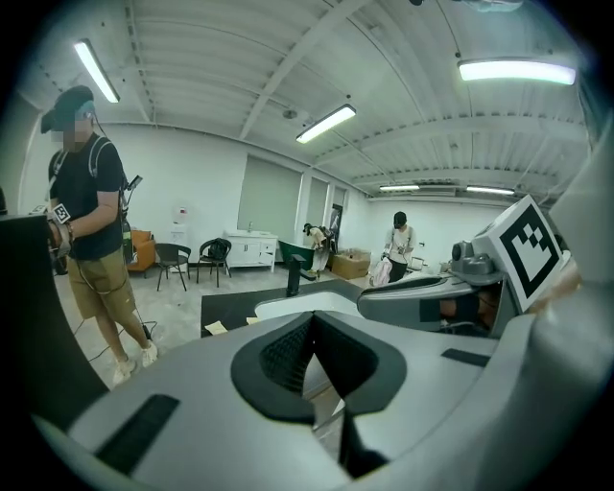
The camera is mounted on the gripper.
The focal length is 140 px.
- Quick one: depth of the spot at pixel (192, 245)?
- 2.37 m or so.
- Tell me how far into the scene the spot at pixel (322, 188) sits, measured from the camera.
- The camera is 4.28 m from the spot at pixel (322, 188).
- If I'm looking through this camera, how far away is the spot at pixel (237, 177)?
- Estimated at 2.73 m.
